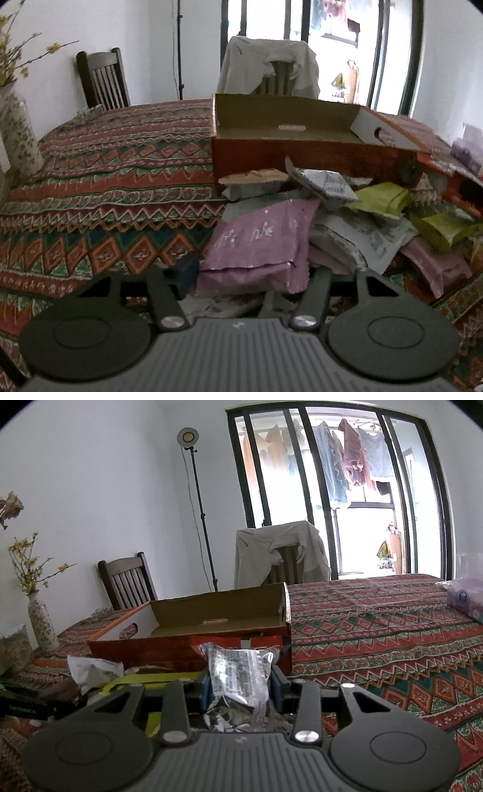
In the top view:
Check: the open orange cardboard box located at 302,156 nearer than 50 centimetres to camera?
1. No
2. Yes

2

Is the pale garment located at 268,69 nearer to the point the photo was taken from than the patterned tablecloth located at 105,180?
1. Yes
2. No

2

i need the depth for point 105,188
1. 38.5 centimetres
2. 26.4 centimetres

2

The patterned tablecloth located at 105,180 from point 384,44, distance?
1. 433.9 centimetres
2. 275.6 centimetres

2

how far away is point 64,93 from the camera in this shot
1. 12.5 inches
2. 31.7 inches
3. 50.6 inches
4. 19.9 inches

4

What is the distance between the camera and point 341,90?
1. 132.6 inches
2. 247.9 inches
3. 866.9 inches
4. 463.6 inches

1

